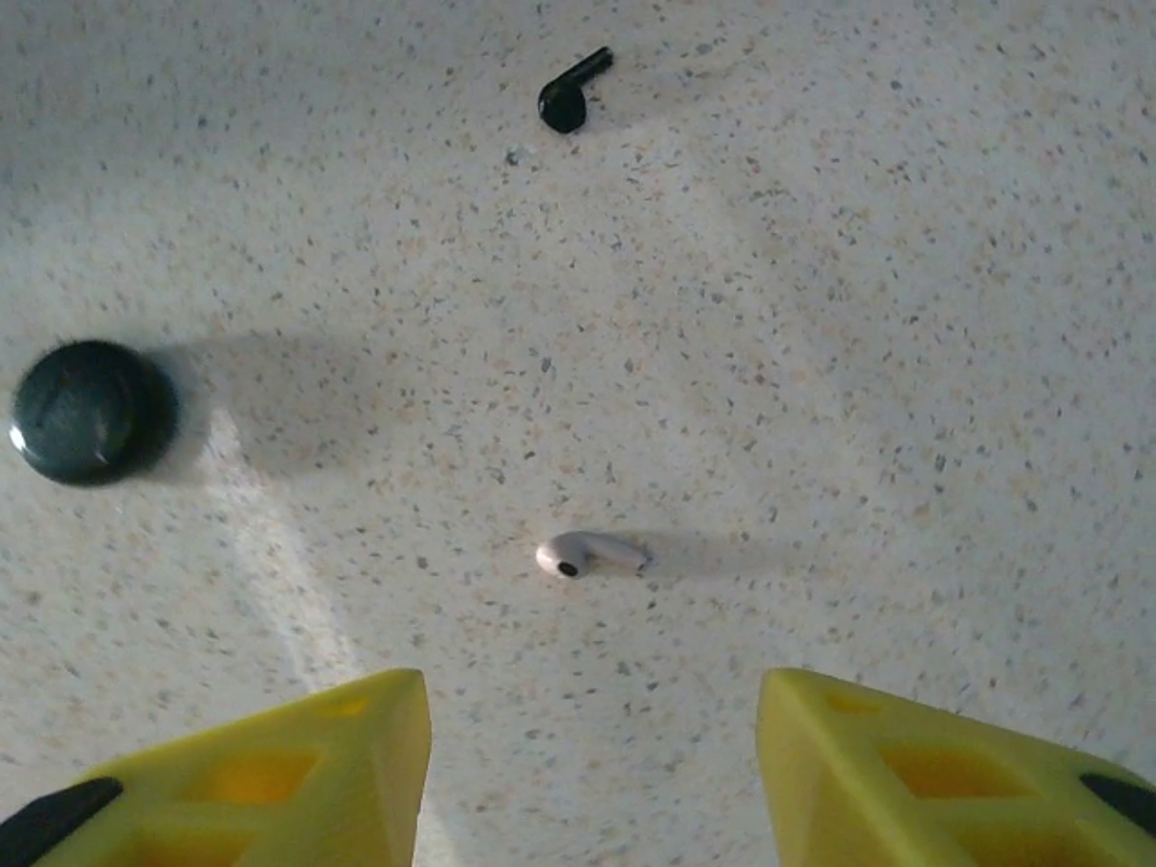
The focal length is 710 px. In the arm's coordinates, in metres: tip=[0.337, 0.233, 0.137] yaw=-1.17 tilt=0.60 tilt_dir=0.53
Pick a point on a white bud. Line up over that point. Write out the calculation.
White bud: at (595, 555)
Where the gripper would land: (624, 607)
Gap right in the picture ≈ -0.009 m
Gap up in the picture ≈ 0.016 m
Picture right, in the arm's axes = (cos(yaw), sin(yaw)) = (cos(-1.17), sin(-1.17)) = (0.390, -0.921)
Picture up, in the arm's axes = (-sin(yaw), cos(yaw)) = (0.921, 0.390)
Move = gap right × picture right + gap up × picture up = -0.009 × (0.390, -0.921) + 0.016 × (0.921, 0.390) = (0.011, 0.015) m
Goal = tip + move = (0.337, 0.233) + (0.011, 0.015) = (0.348, 0.248) m
Distance to move = √(0.011² + 0.015²) = 0.019 m
Lined up before the move (within 0.02 m)? 0.019 < 0.02, so yes
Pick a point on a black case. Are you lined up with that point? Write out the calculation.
Black case: at (83, 412)
Where the gripper would land: (624, 607)
Gap right in the picture ≈ -0.171 m
Gap up in the picture ≈ 0.061 m
Picture right, in the arm's axes = (cos(yaw), sin(yaw)) = (cos(-1.17), sin(-1.17)) = (0.390, -0.921)
Picture up, in the arm's axes = (-sin(yaw), cos(yaw)) = (0.921, 0.390)
Move = gap right × picture right + gap up × picture up = -0.171 × (0.390, -0.921) + 0.061 × (0.921, 0.390) = (-0.011, 0.181) m
Goal = tip + move = (0.337, 0.233) + (-0.011, 0.181) = (0.326, 0.414) m
Distance to move = √((-0.011)² + 0.181²) = 0.181 m
Lined up (within 0.02 m)? 0.181 ≥ 0.02, so no
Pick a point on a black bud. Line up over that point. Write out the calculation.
Black bud: at (573, 93)
Where the gripper would land: (624, 607)
Gap right in the picture ≈ -0.013 m
Gap up in the picture ≈ 0.164 m
Picture right, in the arm's axes = (cos(yaw), sin(yaw)) = (cos(-1.17), sin(-1.17)) = (0.390, -0.921)
Picture up, in the arm's axes = (-sin(yaw), cos(yaw)) = (0.921, 0.390)
Move = gap right × picture right + gap up × picture up = -0.013 × (0.390, -0.921) + 0.164 × (0.921, 0.390) = (0.146, 0.076) m
Goal = tip + move = (0.337, 0.233) + (0.146, 0.076) = (0.483, 0.309) m
Distance to move = √(0.146² + 0.076²) = 0.165 m
Lined up before the move (within 0.02 m)? 0.165 ≥ 0.02, so no
